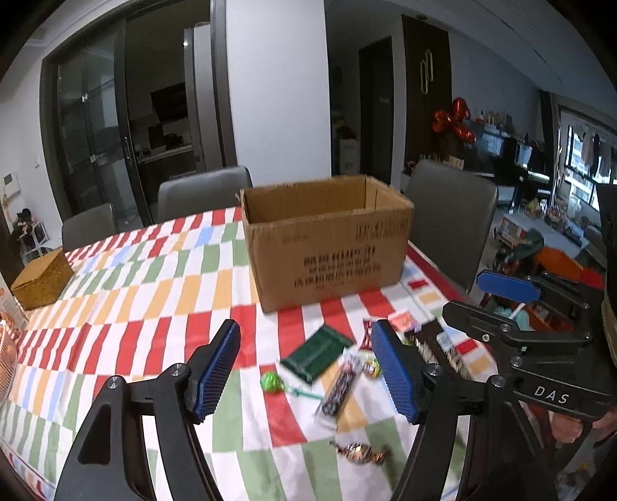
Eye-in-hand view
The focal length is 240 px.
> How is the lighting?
The table is brightly lit, while parts of the background are darker.
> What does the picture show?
Black gripper fingers with blue pads reach over a table with a colourful striped cloth, holding an open cardboard box and several small items, with grey chairs around it in a home.
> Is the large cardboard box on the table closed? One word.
No
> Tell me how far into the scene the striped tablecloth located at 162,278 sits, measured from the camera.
about 16.8 in
